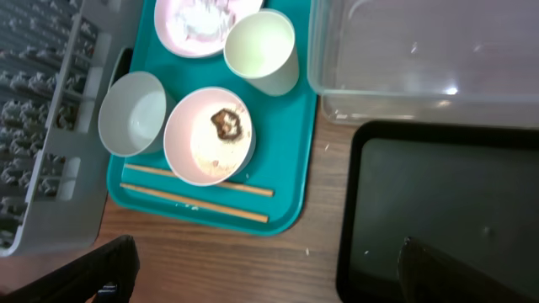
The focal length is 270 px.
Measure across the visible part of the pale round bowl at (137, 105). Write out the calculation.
Real span ≈ 12.2 cm
Edges: (123, 157), (146, 72)
Apparent span = √((146 − 123)² + (157 − 72)²) = 88 px
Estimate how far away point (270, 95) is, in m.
0.36
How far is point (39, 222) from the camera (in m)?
0.35
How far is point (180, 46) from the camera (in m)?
0.41
